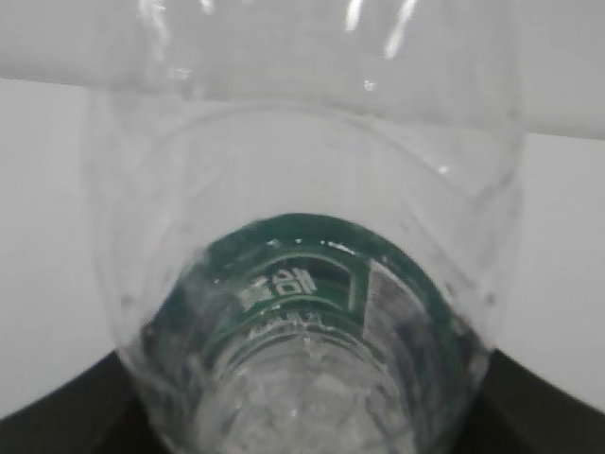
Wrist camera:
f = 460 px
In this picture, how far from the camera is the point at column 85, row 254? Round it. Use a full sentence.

The point at column 85, row 254 lies at roughly 9 in from the camera.

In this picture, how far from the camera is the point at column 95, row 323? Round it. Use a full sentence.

The point at column 95, row 323 lies at roughly 8 in from the camera.

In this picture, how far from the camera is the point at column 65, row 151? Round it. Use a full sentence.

The point at column 65, row 151 lies at roughly 12 in from the camera.

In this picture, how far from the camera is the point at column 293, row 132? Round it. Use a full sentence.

The point at column 293, row 132 lies at roughly 13 in from the camera.

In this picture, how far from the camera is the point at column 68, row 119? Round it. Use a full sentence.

The point at column 68, row 119 lies at roughly 13 in from the camera.

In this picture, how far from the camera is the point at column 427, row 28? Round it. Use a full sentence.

The point at column 427, row 28 lies at roughly 14 in from the camera.

